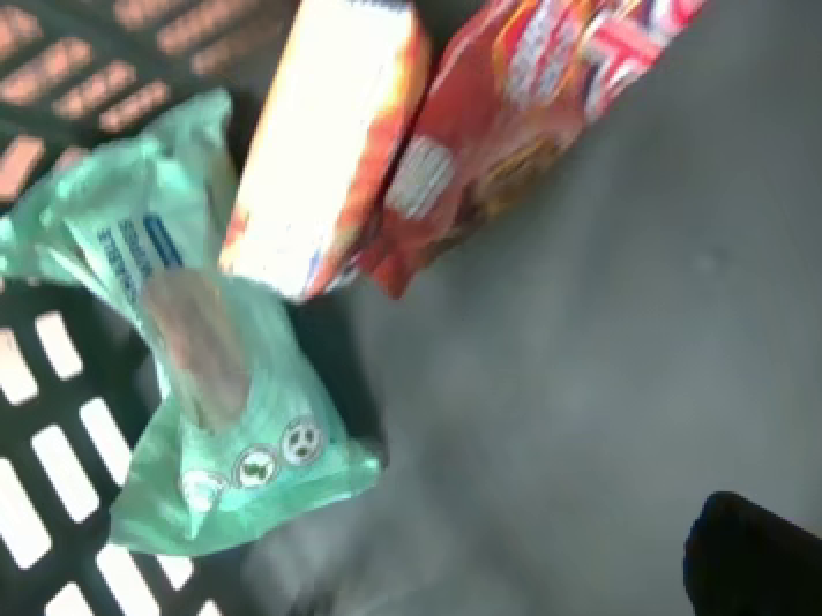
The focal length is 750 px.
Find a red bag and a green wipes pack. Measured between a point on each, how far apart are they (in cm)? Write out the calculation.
Red bag: at (562, 40), depth ≈ 18.8 cm
Green wipes pack: at (250, 460), depth ≈ 20.4 cm
Offset in the image plane ≈ 13.5 cm
Depth offset = 20.4 - 18.8 = 1.6 cm
Total distance = √(offset in the image plane² + depth offset²) = √(13.5² + 1.6²) = 13.6 cm
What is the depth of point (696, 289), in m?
0.215
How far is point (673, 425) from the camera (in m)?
0.219
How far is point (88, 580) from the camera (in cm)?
19.1
